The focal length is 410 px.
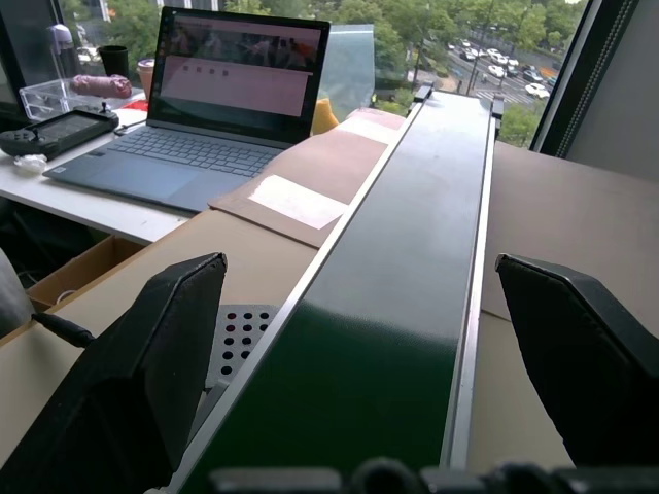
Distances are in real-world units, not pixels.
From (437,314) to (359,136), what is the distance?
1.415ft

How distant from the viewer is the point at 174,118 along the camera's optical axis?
2.275 ft

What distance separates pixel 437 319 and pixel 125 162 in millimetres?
568

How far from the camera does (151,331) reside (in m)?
0.07

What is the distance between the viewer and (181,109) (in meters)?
0.69

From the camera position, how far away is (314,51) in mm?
639

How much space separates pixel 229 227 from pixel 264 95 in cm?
37.8

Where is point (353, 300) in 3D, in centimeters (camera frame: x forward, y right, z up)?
(17.3, 1.0, -2.2)

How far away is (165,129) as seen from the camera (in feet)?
2.29

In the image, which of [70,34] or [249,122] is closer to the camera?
[249,122]

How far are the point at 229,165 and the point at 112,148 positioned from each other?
191 mm

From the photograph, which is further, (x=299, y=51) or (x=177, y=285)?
(x=299, y=51)

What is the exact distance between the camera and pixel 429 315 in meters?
0.16

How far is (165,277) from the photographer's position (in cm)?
8.1

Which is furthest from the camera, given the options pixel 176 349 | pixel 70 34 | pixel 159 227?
pixel 70 34

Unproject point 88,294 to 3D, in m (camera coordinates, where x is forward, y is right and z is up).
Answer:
(0.277, -0.166, -0.032)

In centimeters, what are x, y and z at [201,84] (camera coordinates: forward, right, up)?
(67.9, -21.6, 27.6)

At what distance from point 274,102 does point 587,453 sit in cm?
66.3

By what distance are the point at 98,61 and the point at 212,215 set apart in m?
0.99

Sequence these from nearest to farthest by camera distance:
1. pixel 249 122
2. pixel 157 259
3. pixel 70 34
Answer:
pixel 157 259, pixel 249 122, pixel 70 34

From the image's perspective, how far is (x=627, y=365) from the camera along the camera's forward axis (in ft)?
0.20

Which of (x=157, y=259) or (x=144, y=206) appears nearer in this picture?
(x=157, y=259)

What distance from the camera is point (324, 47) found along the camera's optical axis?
2.065 feet
